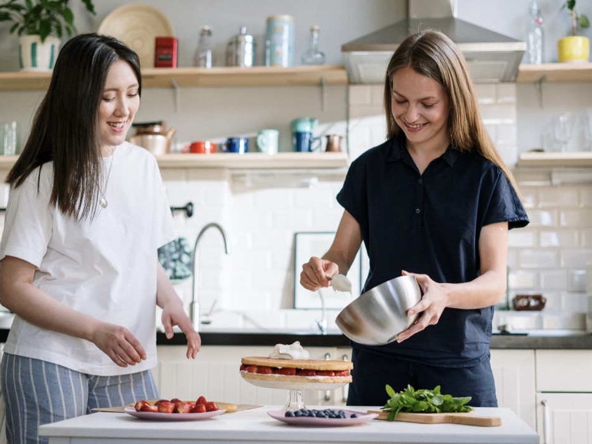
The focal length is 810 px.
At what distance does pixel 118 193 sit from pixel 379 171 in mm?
585

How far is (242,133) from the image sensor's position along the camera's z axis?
3976mm

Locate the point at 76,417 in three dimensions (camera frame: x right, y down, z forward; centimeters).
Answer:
(-40, 36, 149)

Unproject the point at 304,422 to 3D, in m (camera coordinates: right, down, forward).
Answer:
(0.01, 0.32, 1.30)

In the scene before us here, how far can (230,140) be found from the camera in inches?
149

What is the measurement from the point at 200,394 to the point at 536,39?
2.20 metres

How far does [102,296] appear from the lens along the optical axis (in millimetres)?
1676

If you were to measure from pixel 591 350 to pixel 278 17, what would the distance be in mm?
2033

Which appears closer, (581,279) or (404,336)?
(404,336)

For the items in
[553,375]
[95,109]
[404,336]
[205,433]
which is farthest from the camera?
[553,375]

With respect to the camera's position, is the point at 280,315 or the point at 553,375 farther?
the point at 280,315

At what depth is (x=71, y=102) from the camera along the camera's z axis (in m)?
1.72

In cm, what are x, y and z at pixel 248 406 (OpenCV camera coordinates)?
(-9, 37, 161)

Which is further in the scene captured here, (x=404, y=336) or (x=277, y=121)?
(x=277, y=121)

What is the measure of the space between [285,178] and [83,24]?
132 cm

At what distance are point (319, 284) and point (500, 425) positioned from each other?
54 cm

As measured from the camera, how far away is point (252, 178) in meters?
3.98

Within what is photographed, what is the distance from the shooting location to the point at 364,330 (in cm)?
142

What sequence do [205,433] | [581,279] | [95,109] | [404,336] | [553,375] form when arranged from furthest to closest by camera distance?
[581,279] → [553,375] → [95,109] → [404,336] → [205,433]

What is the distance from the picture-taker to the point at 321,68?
146 inches

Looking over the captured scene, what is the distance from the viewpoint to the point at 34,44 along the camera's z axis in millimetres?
3928

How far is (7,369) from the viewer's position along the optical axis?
5.37ft

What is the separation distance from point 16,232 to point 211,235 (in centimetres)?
223
